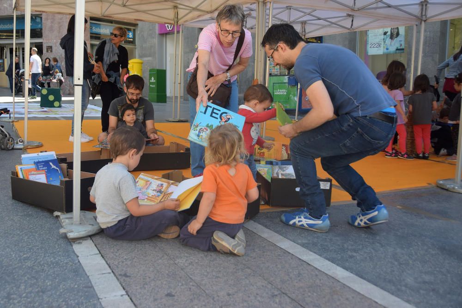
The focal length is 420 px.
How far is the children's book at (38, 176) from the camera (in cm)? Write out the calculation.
Edge pixels: (28, 176), (46, 176)
Physical size ≈ 15.9 cm
Apparent size = 46 − 28 = 18 px
Depth = focal length × physical size / apparent size = 420 × 15.9 / 18 = 371.0 cm
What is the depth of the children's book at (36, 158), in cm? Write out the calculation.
Edge pixels: (21, 160), (56, 156)
Physical size ≈ 32.3 cm
Apparent size = √((56 − 21)² + (160 − 156)²) = 35 px
Depth = focal length × physical size / apparent size = 420 × 32.3 / 35 = 387.6 cm
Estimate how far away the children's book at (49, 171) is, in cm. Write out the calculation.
Edge pixels: (46, 160), (54, 184)
Physical size ≈ 23.4 cm
Apparent size = √((54 − 46)² + (184 − 160)²) = 25 px
Depth = focal length × physical size / apparent size = 420 × 23.4 / 25 = 393.1 cm
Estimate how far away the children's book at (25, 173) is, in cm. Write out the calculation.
Edge pixels: (16, 170), (36, 170)
Physical size ≈ 17.6 cm
Apparent size = 36 − 16 = 20 px
Depth = focal length × physical size / apparent size = 420 × 17.6 / 20 = 369.6 cm
